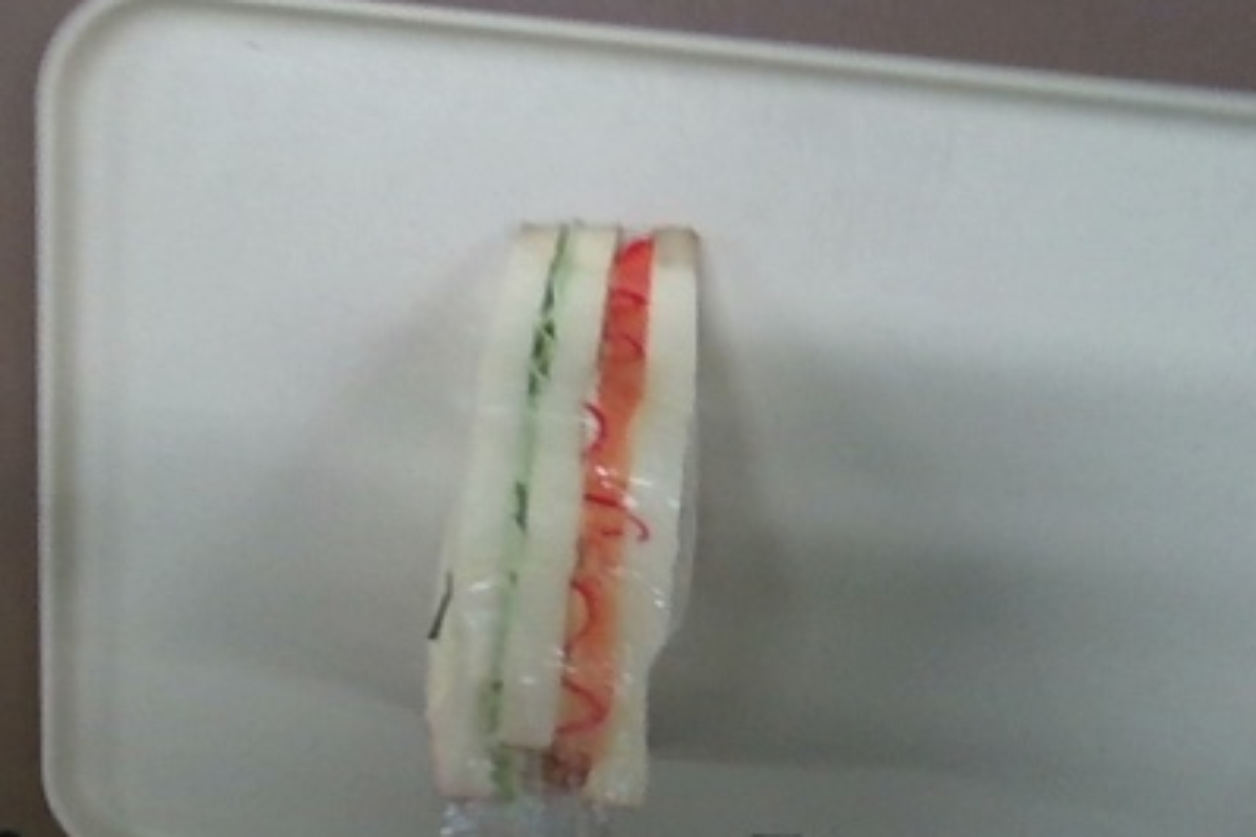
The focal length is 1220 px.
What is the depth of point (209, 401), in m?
0.344
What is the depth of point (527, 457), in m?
0.270
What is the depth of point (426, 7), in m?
0.308
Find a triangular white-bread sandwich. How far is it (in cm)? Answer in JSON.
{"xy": [568, 523], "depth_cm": 26.3}
